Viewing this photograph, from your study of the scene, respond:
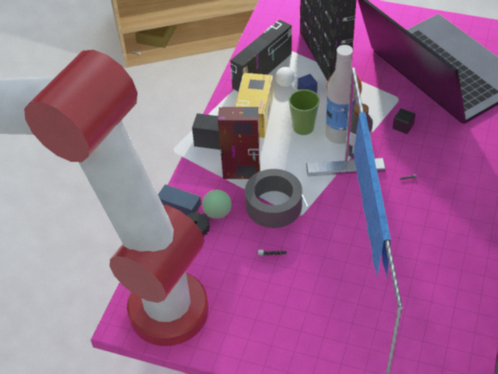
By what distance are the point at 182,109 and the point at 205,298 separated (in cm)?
133.3

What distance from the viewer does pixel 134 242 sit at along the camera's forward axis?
4.350 feet

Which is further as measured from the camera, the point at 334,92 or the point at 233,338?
the point at 334,92

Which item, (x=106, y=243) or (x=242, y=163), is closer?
(x=242, y=163)

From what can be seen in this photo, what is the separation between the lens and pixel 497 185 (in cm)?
170.5

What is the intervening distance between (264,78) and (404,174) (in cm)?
36.5

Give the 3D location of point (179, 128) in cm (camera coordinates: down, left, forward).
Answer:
(-18.7, 22.2, 270.5)

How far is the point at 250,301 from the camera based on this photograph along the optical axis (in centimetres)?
154.7

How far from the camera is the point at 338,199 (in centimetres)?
169.6

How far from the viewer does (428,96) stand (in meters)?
1.877

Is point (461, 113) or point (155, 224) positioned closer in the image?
point (155, 224)

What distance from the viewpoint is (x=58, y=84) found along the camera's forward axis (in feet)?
3.783

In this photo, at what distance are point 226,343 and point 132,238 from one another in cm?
29.6

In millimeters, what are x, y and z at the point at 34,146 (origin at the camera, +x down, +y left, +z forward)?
(-129, 676, 2676)

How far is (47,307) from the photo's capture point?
2.283 meters

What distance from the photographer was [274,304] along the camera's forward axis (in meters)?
1.541

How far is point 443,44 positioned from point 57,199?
1.222 meters

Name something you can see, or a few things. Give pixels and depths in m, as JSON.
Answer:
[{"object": "block", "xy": [307, 83], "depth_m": 1.869}, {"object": "laptop", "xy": [434, 67], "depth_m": 1.727}]
